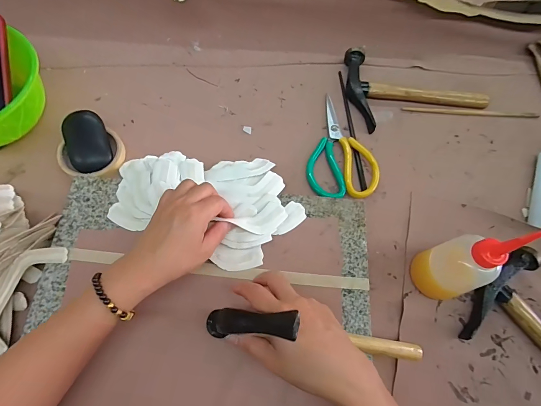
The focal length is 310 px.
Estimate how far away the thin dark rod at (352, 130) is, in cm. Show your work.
Endpoints: (339, 71), (364, 190)
Actual size ≈ 19.3 cm
Size in the image = √((364 − 339)² + (190 − 71)²) = 122 px
Distance = focal length × actual size / size in the image = 310 × 19.3 / 122 = 49.0 cm
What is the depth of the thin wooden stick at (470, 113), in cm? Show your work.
Endpoints: (401, 109), (539, 115)
Actual size ≈ 23.0 cm
Size in the image = √((539 − 401)² + (115 − 109)²) = 138 px
Distance = focal length × actual size / size in the image = 310 × 23.0 / 138 = 51.7 cm
